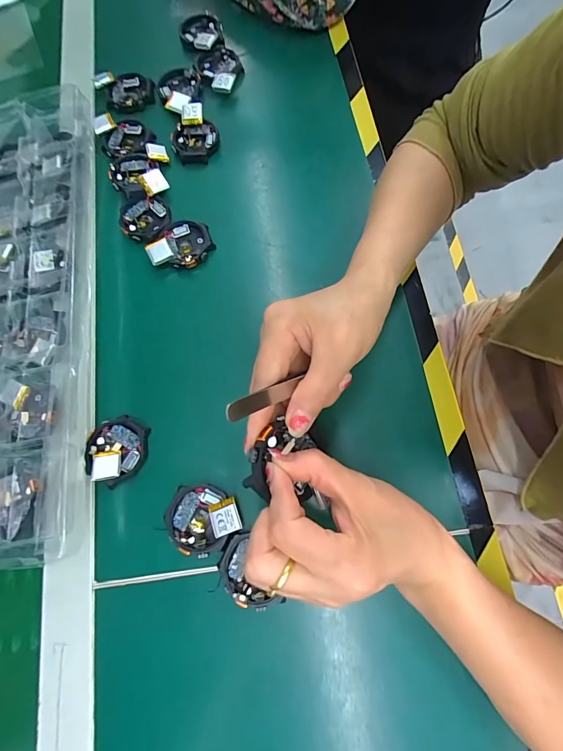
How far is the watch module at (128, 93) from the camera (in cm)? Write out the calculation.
Edges: (108, 93), (155, 93)
Real span ≈ 5.1 cm
Span in the image = 155 - 108 = 47 px
Focal length ≈ 360 px
Distance from the camera = focal length × real span / span in the image = 360 × 5.1 / 47 = 39.1 cm
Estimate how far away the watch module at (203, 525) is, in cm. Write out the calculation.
Edges: (164, 520), (242, 520)
Real span ≈ 5.9 cm
Span in the image = 242 - 164 = 78 px
Distance from the camera = focal length × real span / span in the image = 360 × 5.9 / 78 = 27.2 cm
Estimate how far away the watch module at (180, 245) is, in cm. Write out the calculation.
Edges: (144, 247), (216, 247)
Real span ≈ 6.8 cm
Span in the image = 216 - 144 = 72 px
Distance from the camera = focal length × real span / span in the image = 360 × 6.8 / 72 = 34.0 cm
